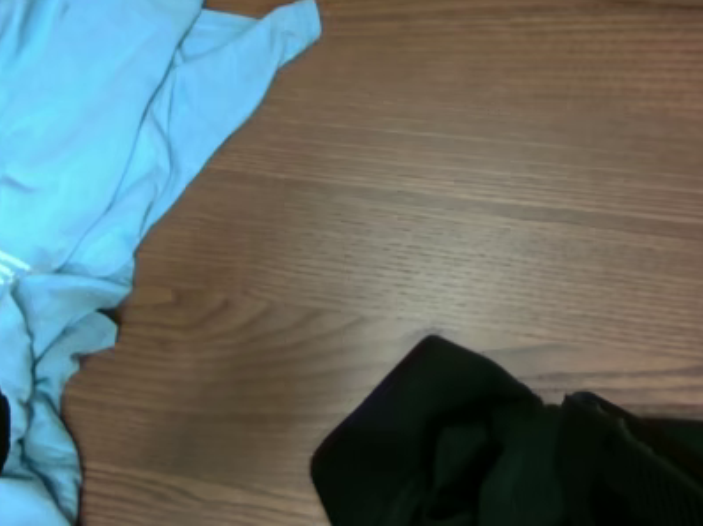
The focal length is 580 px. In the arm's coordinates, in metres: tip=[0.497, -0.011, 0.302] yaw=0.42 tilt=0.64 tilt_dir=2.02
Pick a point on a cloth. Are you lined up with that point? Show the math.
Cloth: pixel (117, 76)
Where the gripper would land if lowered straight down: (294, 340)
Gap right in the picture: about -0.130 m
Gap up in the picture: about 0.187 m
Picture right, in the arm's axes = (cos(yaw), sin(yaw)) = (cos(0.42), sin(0.42)) = (0.913, 0.408)
Picture up, in the arm's axes = (-sin(yaw), cos(yaw)) = (-0.408, 0.913)
Move = gap right * picture right + gap up * picture up = -0.130 * (0.913, 0.408) + 0.187 * (-0.408, 0.913) = (-0.195, 0.118) m
New position = tip + move = (0.497, -0.011) + (-0.195, 0.118) = (0.302, 0.107) m
Distance to move = sqrt((-0.195)^2 + 0.118^2) = 0.228 m
Lined up (within 0.02 m)? 0.228 >= 0.02, so no
